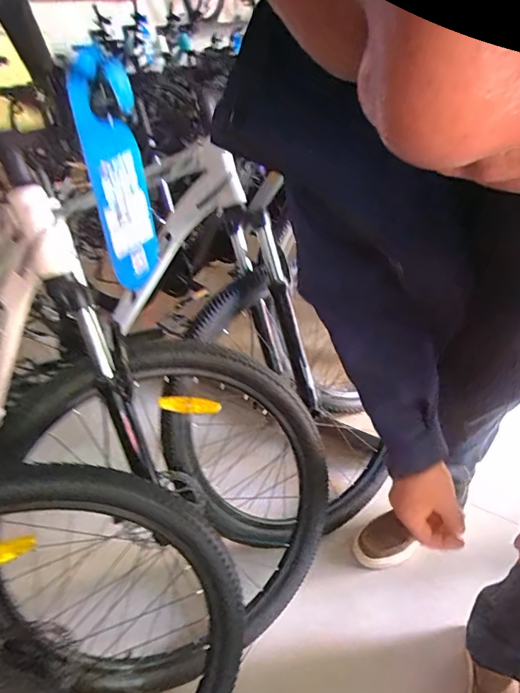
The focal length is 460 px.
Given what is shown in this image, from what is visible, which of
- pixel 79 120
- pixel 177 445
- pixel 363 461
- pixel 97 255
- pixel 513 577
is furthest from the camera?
pixel 97 255

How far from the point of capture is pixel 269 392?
34.45 inches

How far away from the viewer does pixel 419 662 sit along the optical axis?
36.02 inches

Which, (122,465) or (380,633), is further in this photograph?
(380,633)

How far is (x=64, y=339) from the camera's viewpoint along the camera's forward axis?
4.237 ft

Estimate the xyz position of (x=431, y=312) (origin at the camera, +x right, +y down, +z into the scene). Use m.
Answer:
(0.201, -0.040, 0.537)

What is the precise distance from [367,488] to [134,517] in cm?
68.0

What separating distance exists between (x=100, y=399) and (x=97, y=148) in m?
0.40

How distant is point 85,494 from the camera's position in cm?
60.0

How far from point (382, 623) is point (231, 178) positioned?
37.43 inches

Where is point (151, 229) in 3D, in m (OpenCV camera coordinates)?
(-0.149, -0.161, 0.627)

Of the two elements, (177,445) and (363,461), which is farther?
(363,461)

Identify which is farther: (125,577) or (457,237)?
(125,577)

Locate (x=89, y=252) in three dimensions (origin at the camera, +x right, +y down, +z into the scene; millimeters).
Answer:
(-597, -329, 1601)

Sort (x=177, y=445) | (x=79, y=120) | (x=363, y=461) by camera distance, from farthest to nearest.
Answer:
(x=363, y=461) > (x=177, y=445) > (x=79, y=120)

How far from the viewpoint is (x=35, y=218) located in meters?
0.65

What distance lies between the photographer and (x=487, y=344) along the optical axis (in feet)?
1.90

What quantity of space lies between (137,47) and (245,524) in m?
2.52

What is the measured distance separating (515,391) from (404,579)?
1.912 ft

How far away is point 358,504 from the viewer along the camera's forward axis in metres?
1.12

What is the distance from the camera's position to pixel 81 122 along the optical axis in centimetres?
48.3

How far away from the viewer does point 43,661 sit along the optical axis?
0.65m

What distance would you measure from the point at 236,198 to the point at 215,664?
31.88 inches
